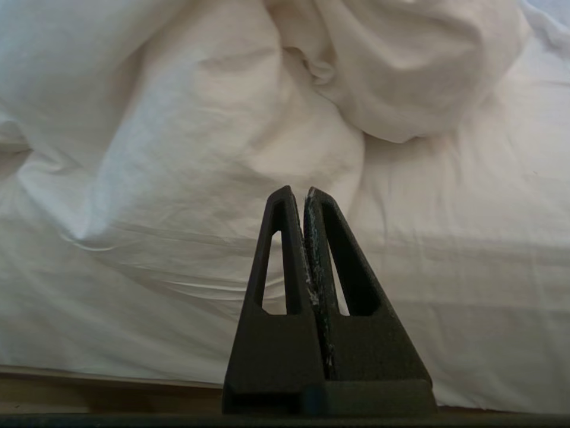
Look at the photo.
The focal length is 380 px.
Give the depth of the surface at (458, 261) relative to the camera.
32 cm.

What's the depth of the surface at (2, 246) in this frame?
35 cm.

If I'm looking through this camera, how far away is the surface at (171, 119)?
23 cm.

